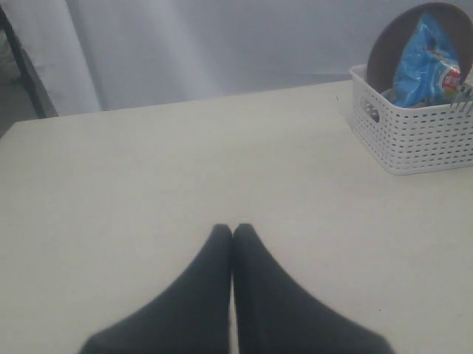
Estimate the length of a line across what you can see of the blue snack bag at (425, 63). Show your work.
True size ≈ 7.0 cm
Edges: (402, 55), (460, 76)
Size in pixels = √((460 - 402)² + (76 - 55)²) = 62 px
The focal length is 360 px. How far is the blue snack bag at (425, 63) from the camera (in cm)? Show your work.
Distance from the camera = focal length × true size / size in pixels = 360 × 7.0 / 62 = 40.6 cm
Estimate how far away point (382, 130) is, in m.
0.472
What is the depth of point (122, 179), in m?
0.518
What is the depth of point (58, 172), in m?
0.552
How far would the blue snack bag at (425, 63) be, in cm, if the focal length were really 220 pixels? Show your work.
Distance from the camera = focal length × true size / size in pixels = 220 × 7.0 / 62 = 24.8 cm
